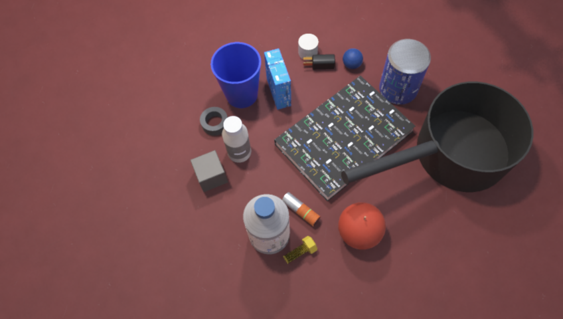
greater camera distance (the can at (404, 71), the bottle at (267, 223)) - the can
estimated depth of the block at (209, 171) - 84.3 cm
the point at (95, 102) camera distance - 96.4 cm
depth of the point at (123, 306) - 79.8 cm
